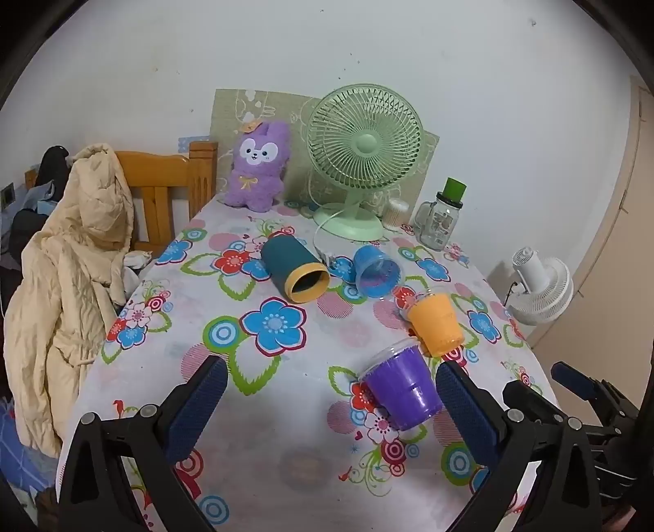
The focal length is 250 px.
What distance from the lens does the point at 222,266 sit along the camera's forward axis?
376mm

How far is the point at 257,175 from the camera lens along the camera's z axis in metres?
0.505

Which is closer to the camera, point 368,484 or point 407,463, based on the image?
point 368,484

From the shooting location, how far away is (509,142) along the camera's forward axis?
0.539 m

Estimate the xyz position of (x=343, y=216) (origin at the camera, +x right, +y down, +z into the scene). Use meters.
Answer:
(0.032, -0.161, 0.571)

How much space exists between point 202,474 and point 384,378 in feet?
0.636

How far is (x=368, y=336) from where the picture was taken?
330 millimetres

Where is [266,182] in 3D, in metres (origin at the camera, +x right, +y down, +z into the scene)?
(-0.142, -0.232, 0.519)

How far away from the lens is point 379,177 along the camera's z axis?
42.9 centimetres

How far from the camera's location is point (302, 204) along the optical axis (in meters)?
0.639

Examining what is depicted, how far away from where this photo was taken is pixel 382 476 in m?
0.186

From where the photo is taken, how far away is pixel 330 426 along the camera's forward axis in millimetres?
222

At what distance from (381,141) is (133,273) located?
0.661 m

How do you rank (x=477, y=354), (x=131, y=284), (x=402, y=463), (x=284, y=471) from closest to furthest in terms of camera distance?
(x=284, y=471), (x=402, y=463), (x=477, y=354), (x=131, y=284)

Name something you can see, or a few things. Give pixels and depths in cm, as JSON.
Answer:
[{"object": "purple cup", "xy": [403, 384], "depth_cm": 21.5}]

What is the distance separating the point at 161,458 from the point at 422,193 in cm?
75.7

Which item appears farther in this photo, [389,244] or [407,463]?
[389,244]

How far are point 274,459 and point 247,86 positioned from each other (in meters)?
0.707
